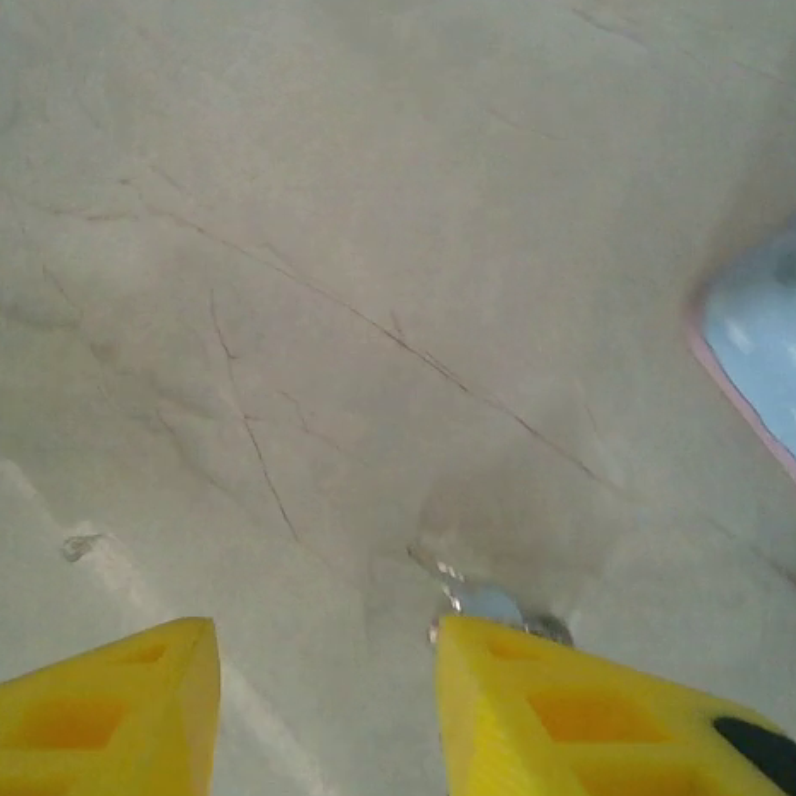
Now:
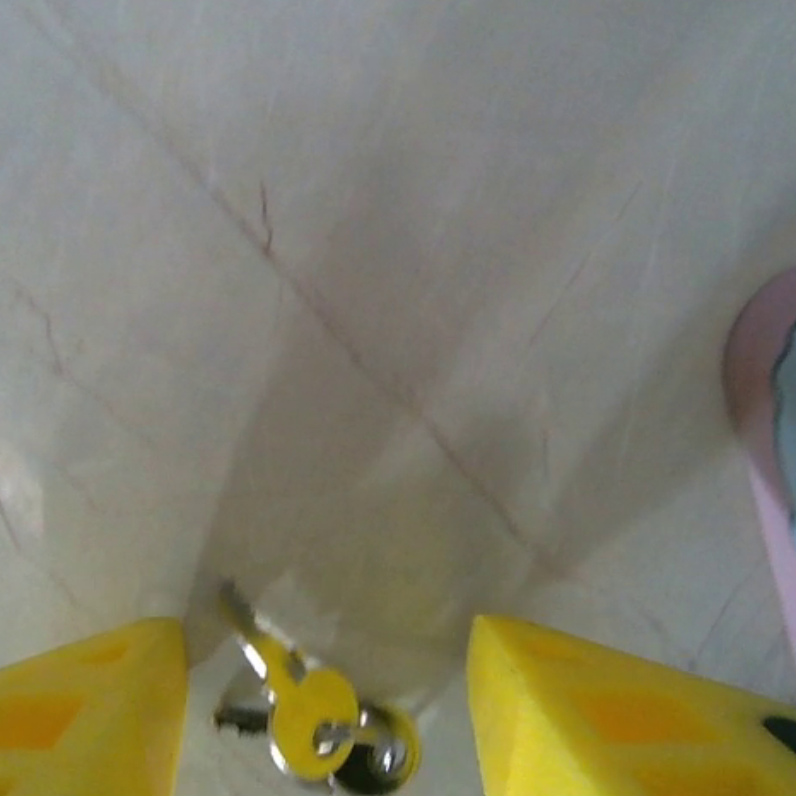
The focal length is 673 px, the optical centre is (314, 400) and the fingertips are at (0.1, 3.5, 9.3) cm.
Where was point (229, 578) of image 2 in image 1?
[416, 538]
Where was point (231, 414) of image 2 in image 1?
[400, 434]
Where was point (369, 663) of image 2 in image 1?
[519, 584]
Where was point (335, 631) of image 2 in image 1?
[489, 564]
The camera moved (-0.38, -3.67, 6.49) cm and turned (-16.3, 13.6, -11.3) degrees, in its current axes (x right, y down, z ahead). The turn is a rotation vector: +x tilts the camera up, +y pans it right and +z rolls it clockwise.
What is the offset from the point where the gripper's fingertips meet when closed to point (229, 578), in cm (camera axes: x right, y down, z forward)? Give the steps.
In image 1: (416, 538)
Lens distortion: small
With the camera's turn undone = (416, 538) rotated by (16.3, -13.6, 11.3) degrees = (245, 346)
Parallax in y = 346 - 578 = -232 px
Pixels from centre = 346 - 400 = -54 px
Depth = (focal length * move down - pixels from centre * move ahead) / parallax = (673 * (-3.67) - (-54) * 6.49) / (-232) = (-2469.91 - (-350.46)) / (-232) = -2119.45 / (-232) = 9.1 cm
Right of the camera = (x - centre x) * depth / focal length = (229 - 314) * 9.1 / 673 = -1.1 cm
Down from the camera = (y - centre y) * depth / focal length = (578 - 400) * 9.1 / 673 = 2.4 cm
Offset = (right, down, depth) - fingertips = (-1.1, 2.4, 9.1) - (0.1, 3.5, 9.3) = (-1.2, -1.1, -0.2) cm
If I closed now, would that point be between the fingertips? maybe
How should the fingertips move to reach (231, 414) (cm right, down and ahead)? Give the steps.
In image 1: (400, 434)
Lens distortion: small
With the camera's turn undone = (400, 434) rotated by (16.3, -13.6, 11.3) degrees = (250, 241)
Parallax in y = 241 - 414 = -173 px
Pixels from centre = 241 - 400 = -159 px
Depth = (focal length * move down - pixels from centre * move ahead) / parallax = (673 * (-3.67) - (-159) * 6.49) / (-173) = (-2469.91 - (-1031.91)) / (-173) = -1438 / (-173) = 8.3 cm
Right of the camera = (x - centre x) * depth / focal length = (231 - 314) * 8.3 / 673 = -1.0 cm
Down from the camera = (y - centre y) * depth / focal length = (414 - 400) * 8.3 / 673 = 0.2 cm
Offset = (right, down, depth) - fingertips = (-1.0, 0.2, 8.3) - (0.1, 3.5, 9.3) = (-1.1, -3.3, -1.0) cm
If I closed now, would that point be between the fingertips? no
